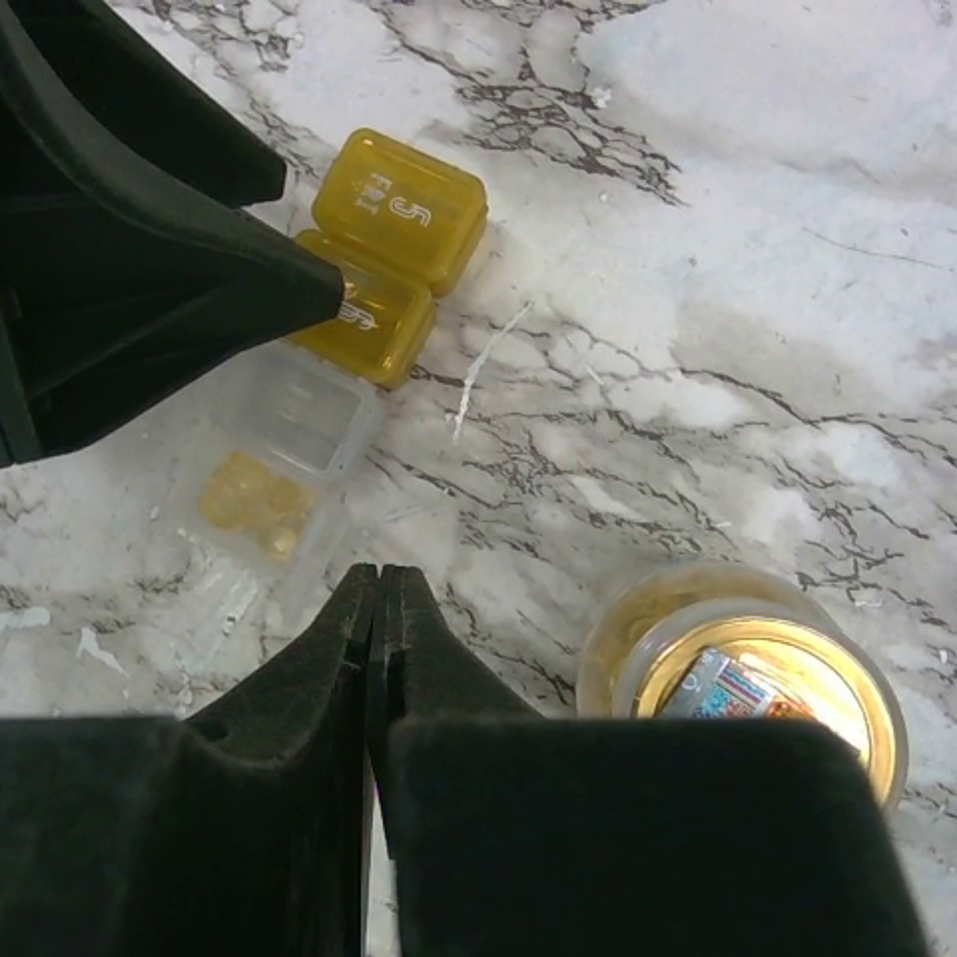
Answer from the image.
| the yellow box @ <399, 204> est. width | 3 cm |
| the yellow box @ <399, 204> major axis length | 4 cm |
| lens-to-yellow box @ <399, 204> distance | 20 cm |
